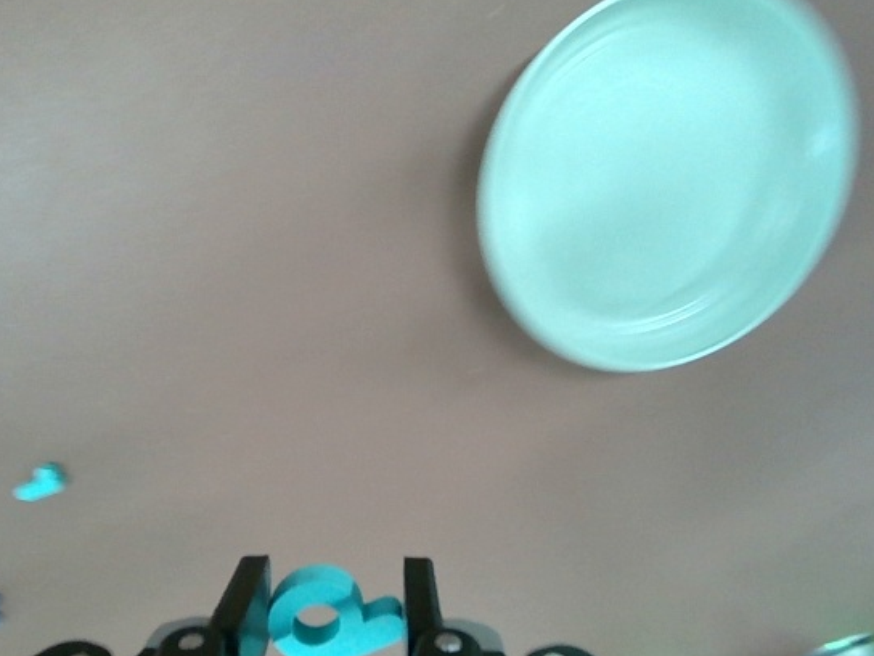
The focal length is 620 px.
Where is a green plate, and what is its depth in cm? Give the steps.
Location: (667, 172)
Edge pixels: (481, 175), (852, 175)
Apparent size = 852 - 481 = 371 px
True size ≈ 20.0 cm
Depth = focal length × true size / apparent size = 620 × 20.0 / 371 = 33.4 cm
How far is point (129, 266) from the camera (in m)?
0.33
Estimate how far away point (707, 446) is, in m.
0.41
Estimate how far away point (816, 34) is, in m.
0.30
